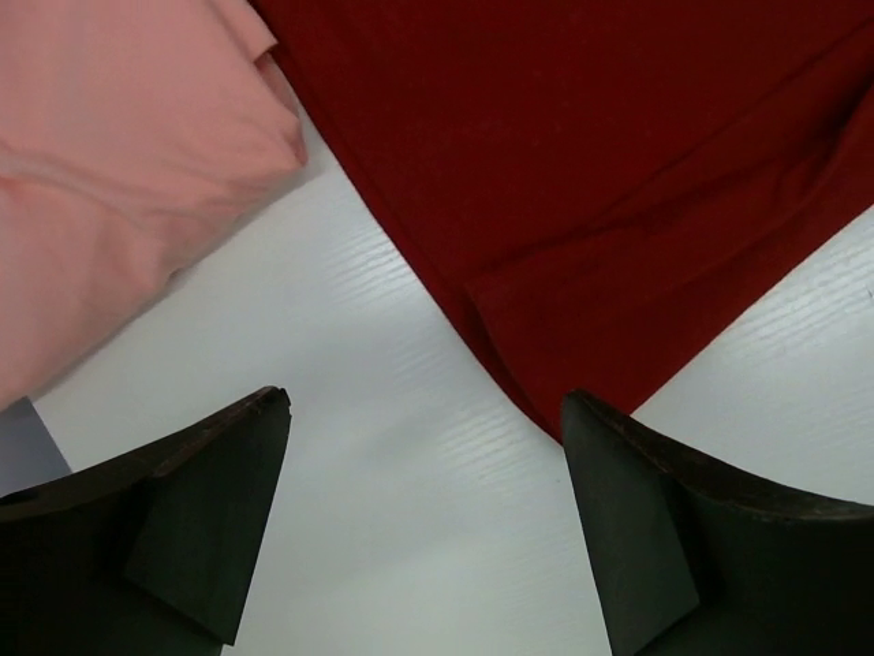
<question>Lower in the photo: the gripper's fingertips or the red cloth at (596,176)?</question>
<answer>the gripper's fingertips</answer>
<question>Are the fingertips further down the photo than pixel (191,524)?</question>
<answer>no</answer>
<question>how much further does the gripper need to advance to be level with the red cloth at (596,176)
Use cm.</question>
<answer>13.0 cm</answer>
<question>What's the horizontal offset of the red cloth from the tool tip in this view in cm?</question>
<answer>right by 7.8 cm</answer>
